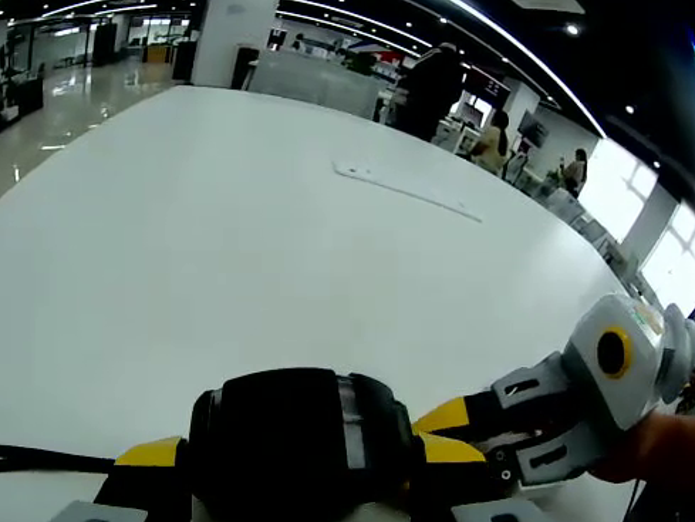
the surface at (418, 280) z-depth - 300 millimetres.
viewer distance to the surface at (249, 219) - 279 millimetres.
distance from the surface at (249, 219) to the surface at (256, 340) - 138 millimetres.
the surface at (476, 312) camera depth - 300 millimetres.
the surface at (239, 91) rearward offset from the surface at (122, 343) - 638 millimetres.
range to the surface at (456, 316) - 280 millimetres.
